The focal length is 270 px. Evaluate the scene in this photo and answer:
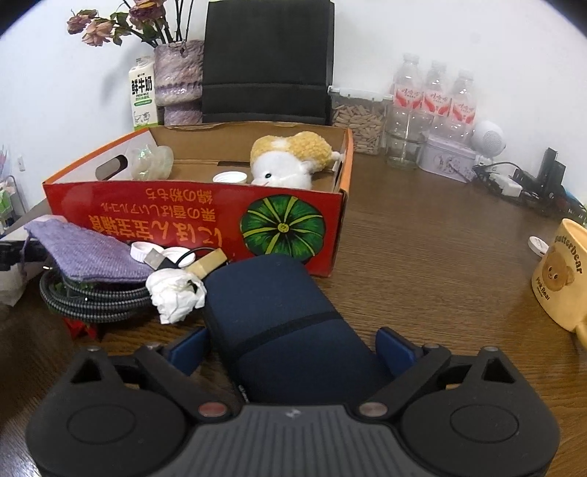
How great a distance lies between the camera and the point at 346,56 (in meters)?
0.449

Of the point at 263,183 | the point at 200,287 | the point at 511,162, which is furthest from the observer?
the point at 511,162

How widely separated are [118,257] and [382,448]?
7.72 inches

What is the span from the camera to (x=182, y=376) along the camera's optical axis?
69 millimetres

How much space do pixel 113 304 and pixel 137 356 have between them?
0.079m

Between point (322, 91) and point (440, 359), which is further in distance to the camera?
point (322, 91)

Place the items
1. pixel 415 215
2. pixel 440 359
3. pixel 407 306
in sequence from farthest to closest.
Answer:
pixel 415 215, pixel 407 306, pixel 440 359

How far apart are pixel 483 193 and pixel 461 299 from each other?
1.067 feet

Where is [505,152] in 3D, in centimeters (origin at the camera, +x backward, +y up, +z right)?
(-46.2, 26.8, 50.1)

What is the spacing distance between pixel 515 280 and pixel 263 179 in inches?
11.20

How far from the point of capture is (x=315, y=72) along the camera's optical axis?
0.395 meters

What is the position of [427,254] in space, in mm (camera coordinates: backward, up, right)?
(-241, 10, 128)

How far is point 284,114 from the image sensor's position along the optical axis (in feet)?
1.514

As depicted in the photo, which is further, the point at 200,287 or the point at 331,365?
the point at 200,287

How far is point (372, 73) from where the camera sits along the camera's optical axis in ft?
1.508

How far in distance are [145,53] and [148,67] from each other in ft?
0.499

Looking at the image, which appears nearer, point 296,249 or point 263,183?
point 296,249

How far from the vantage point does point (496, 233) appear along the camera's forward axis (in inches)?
11.33

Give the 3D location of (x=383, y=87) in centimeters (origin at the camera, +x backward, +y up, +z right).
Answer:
(-47.4, 38.1, 19.2)

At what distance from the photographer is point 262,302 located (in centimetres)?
14.7

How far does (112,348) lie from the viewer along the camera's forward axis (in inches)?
5.79

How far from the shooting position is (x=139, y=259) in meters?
0.191

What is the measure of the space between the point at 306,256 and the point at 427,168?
1.237 ft
